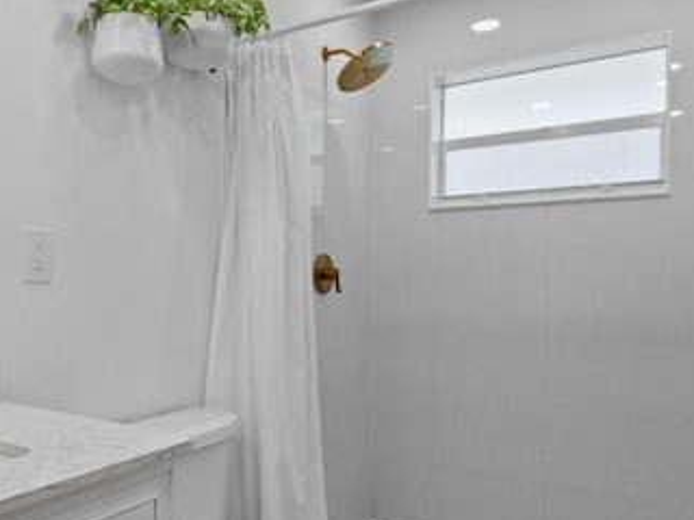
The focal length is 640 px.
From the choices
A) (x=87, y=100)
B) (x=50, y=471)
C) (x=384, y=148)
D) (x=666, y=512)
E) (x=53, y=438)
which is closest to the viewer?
(x=50, y=471)

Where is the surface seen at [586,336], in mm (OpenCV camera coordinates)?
(897, 309, 2685)

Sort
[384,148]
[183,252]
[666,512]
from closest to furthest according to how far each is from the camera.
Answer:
[183,252]
[666,512]
[384,148]

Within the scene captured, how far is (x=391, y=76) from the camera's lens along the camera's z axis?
3.09 m

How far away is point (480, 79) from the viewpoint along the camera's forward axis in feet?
9.75

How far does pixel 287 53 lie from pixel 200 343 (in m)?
0.93

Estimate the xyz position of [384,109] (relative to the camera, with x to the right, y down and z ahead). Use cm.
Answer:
(15, -69, 309)

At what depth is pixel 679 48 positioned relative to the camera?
8.63ft

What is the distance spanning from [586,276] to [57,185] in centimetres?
204

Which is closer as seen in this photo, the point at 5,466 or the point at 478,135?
the point at 5,466

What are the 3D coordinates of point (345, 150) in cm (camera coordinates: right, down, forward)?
(-3, -47, 285)

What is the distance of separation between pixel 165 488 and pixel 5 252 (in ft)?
2.28

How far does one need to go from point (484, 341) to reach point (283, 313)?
1.23 meters

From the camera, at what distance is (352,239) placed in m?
2.87

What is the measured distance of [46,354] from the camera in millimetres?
1389

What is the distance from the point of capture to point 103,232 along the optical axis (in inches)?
61.9

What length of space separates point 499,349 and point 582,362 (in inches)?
12.0

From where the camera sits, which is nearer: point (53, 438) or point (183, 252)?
point (53, 438)

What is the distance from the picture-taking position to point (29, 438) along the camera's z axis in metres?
0.94

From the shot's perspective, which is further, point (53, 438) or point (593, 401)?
point (593, 401)

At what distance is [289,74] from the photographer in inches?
78.9

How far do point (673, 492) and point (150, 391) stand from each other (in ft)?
6.41

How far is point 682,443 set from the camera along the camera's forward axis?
8.32 ft
